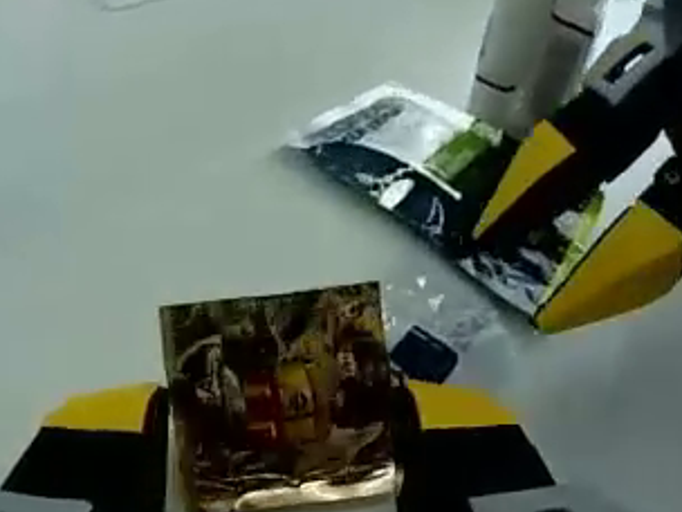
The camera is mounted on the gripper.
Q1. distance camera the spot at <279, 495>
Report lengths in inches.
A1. 4.8

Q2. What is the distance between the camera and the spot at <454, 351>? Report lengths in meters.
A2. 0.172

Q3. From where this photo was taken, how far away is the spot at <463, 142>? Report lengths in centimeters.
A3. 26.2

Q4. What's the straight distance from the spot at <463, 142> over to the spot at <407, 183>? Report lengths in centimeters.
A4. 5.9

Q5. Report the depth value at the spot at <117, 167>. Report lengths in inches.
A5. 8.2

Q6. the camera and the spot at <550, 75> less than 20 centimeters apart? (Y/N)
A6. N

